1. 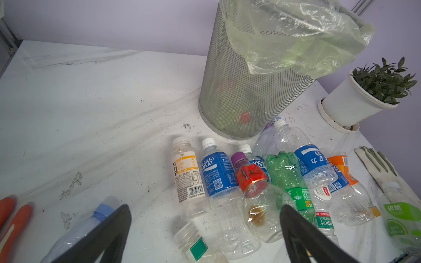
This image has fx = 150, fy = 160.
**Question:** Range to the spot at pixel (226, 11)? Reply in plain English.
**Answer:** From the look of it, the spot at pixel (226, 11) is 21.2 centimeters from the camera.

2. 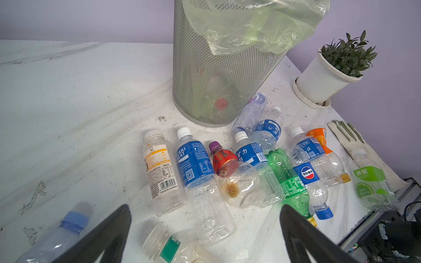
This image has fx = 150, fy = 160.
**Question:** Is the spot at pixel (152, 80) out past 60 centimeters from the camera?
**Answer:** no

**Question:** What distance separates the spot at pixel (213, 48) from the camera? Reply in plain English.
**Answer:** The camera sees the spot at pixel (213, 48) at a depth of 20.3 centimeters.

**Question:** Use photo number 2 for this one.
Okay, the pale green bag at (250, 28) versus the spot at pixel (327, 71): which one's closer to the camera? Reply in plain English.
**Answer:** The nearer to the camera, of the pale green bag at (250, 28) and the spot at pixel (327, 71), is the pale green bag at (250, 28).

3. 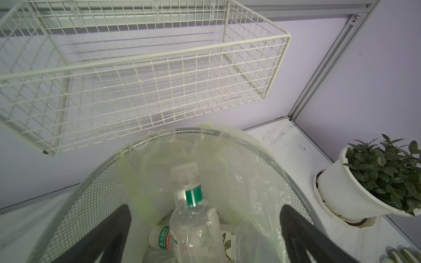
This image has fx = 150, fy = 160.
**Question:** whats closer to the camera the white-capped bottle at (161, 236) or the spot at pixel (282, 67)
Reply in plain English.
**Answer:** Looking at the white-capped bottle at (161, 236) and the spot at pixel (282, 67), the camera sits closer to the white-capped bottle at (161, 236).

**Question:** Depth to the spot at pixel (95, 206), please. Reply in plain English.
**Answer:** From where the picture was taken, the spot at pixel (95, 206) is about 17.2 centimeters away.

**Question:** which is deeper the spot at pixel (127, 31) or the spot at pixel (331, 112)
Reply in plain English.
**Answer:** From the camera's viewpoint, the farther of the spot at pixel (127, 31) and the spot at pixel (331, 112) is the spot at pixel (331, 112).

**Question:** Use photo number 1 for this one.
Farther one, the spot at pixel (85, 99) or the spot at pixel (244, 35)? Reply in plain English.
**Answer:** Of the spot at pixel (85, 99) and the spot at pixel (244, 35), the more remote from the camera is the spot at pixel (85, 99).

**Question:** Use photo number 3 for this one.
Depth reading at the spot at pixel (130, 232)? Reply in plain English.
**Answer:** From where the picture was taken, the spot at pixel (130, 232) is about 24.8 centimeters away.

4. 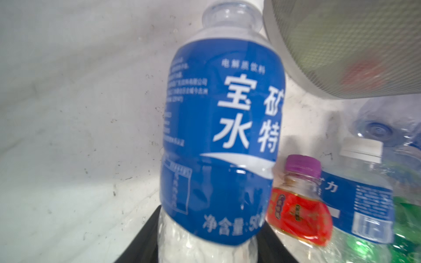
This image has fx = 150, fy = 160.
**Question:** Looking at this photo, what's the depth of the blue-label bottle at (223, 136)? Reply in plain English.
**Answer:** The blue-label bottle at (223, 136) sits 5.8 centimeters from the camera.

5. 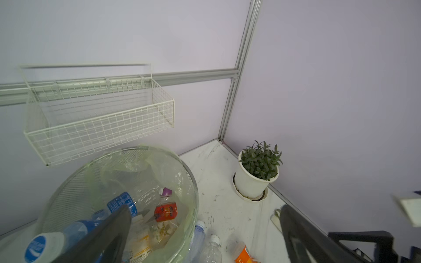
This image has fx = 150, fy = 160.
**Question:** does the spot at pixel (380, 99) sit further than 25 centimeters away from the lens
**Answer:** yes

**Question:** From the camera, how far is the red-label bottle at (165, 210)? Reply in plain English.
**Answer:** The estimated depth of the red-label bottle at (165, 210) from the camera is 36.5 centimeters.

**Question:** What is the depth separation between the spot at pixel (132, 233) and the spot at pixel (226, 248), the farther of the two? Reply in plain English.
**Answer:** Along the optical axis, the spot at pixel (226, 248) lies beyond the spot at pixel (132, 233) by 16.1 centimeters.

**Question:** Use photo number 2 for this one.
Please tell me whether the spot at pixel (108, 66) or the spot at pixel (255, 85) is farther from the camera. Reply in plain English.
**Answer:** Of the spot at pixel (108, 66) and the spot at pixel (255, 85), the one farther from the camera is the spot at pixel (108, 66).

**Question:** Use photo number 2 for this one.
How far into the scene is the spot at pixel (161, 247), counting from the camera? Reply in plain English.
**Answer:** The spot at pixel (161, 247) has a depth from the camera of 22.2 centimeters.

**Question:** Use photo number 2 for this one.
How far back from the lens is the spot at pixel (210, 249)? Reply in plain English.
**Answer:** The photo places the spot at pixel (210, 249) at a depth of 26.9 centimeters.

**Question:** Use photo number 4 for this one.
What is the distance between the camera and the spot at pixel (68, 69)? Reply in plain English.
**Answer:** The scene depth at the spot at pixel (68, 69) is 11.8 centimeters.

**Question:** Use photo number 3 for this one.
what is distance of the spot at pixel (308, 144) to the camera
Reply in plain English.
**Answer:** The spot at pixel (308, 144) has a depth from the camera of 58.0 centimeters.

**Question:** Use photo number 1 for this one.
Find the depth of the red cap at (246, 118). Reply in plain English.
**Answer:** The photo places the red cap at (246, 118) at a depth of 33.3 centimeters.

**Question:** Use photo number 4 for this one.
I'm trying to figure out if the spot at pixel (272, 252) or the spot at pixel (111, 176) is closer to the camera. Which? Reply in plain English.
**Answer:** Looking at the spot at pixel (272, 252) and the spot at pixel (111, 176), what sits nearer the lens is the spot at pixel (272, 252).

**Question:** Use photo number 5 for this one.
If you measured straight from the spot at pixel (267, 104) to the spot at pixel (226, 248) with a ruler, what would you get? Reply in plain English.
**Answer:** In the real scene, the spot at pixel (267, 104) and the spot at pixel (226, 248) are separated by 55.6 centimeters, point to point.

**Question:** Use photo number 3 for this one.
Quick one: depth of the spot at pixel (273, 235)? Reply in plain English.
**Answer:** The distance from the camera to the spot at pixel (273, 235) is 15.5 centimeters.

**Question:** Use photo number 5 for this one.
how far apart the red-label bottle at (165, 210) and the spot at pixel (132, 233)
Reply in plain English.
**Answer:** A string stretched from the red-label bottle at (165, 210) to the spot at pixel (132, 233) would measure 7.9 centimeters.

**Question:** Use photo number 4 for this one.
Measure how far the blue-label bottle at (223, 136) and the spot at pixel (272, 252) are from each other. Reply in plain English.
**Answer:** As the crow flies, the blue-label bottle at (223, 136) to the spot at pixel (272, 252) is 4.9 centimeters.

